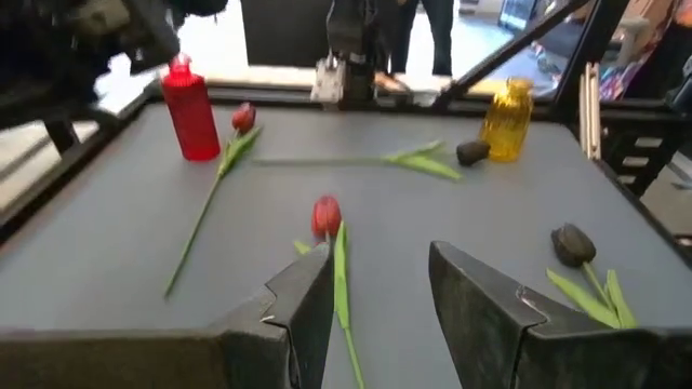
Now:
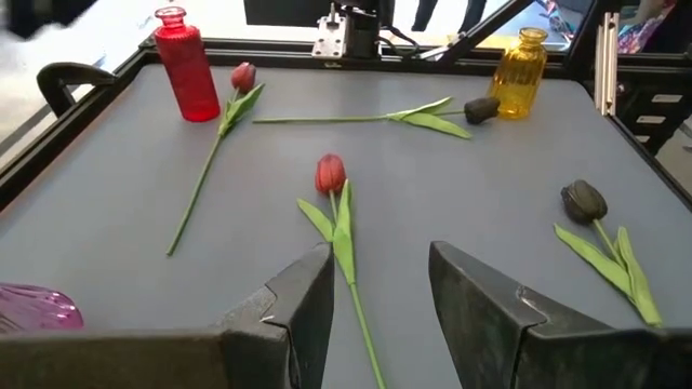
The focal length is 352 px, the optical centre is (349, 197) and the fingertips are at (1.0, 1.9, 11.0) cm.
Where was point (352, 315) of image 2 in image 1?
[346, 359]
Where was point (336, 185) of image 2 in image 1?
[332, 227]
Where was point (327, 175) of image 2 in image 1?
[323, 217]
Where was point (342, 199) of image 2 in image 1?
[337, 241]
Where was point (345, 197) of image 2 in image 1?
[341, 239]
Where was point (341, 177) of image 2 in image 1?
[336, 219]
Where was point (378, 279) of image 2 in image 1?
[373, 322]
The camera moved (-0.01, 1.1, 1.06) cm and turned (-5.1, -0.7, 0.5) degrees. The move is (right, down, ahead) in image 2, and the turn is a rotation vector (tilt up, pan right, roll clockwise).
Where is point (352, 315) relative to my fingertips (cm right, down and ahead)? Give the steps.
Same point in image 1: (346, 359)
Lens distortion: small
Without the rotation = (346, 359) rotated by (5.1, 0.7, -0.5) degrees = (352, 322)
Parallax in y = 322 - 315 = 7 px, too small to triangulate
Depth ~ 28.3 cm
Right of the camera = (x - centre x) * depth / focal length = (352 - 349) * 28.3 / 352 = 0.2 cm
Down from the camera = (y - centre y) * depth / focal length = (315 - 197) * 28.3 / 352 = 9.5 cm
Offset = (right, down, depth) - fingertips = (0.2, 9.5, 28.3) - (1.0, 1.9, 11.0) = (-0.8, 7.6, 17.3) cm
Would closing now pinch that exact spot? no
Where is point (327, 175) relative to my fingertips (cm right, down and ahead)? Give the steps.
Same point in image 1: (323, 217)
Lens distortion: small
Without the rotation = (323, 217) rotated by (5.1, 0.7, -0.5) degrees = (327, 186)
Parallax in y = 186 - 175 = 11 px
Pixels from centre = 186 - 197 = -11 px
Depth = (focal length * move down - pixels from centre * move ahead) / parallax = (352 * 1.1 - (-11) * 1.06) / 11 = (387.2 - (-11.66)) / 11 = 398.86 / 11 = 36.3 cm
Right of the camera = (x - centre x) * depth / focal length = (327 - 349) * 36.3 / 352 = -2.3 cm
Down from the camera = (y - centre y) * depth / focal length = (175 - 197) * 36.3 / 352 = -2.3 cm
Offset = (right, down, depth) - fingertips = (-2.3, -2.3, 36.3) - (1.0, 1.9, 11.0) = (-3.3, -4.2, 25.3) cm
Would closing now pinch that exact spot? no
